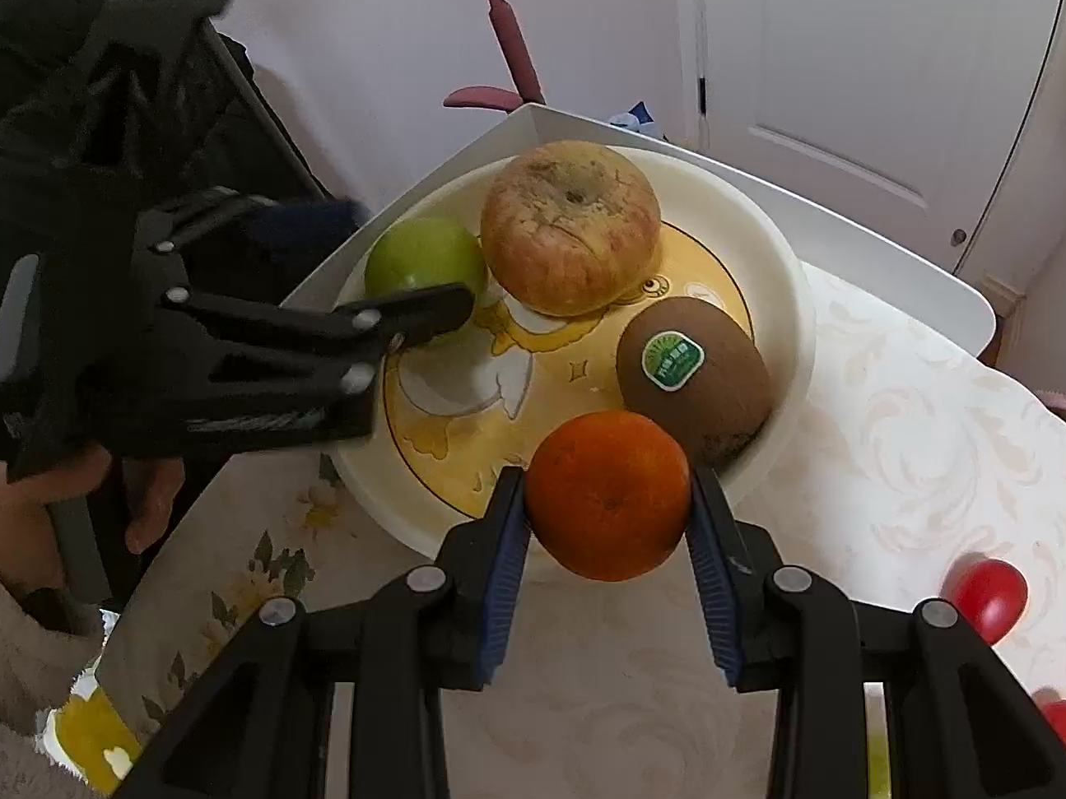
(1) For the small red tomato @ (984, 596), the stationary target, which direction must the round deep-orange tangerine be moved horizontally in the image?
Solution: Right.
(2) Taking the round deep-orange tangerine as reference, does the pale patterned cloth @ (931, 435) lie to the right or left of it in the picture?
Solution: Right.
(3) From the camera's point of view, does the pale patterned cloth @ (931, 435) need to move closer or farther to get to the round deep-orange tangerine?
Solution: Closer.
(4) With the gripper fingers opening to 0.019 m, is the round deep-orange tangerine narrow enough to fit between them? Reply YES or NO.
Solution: NO.
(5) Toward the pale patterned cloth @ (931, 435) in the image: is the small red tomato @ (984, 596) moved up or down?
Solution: Up.
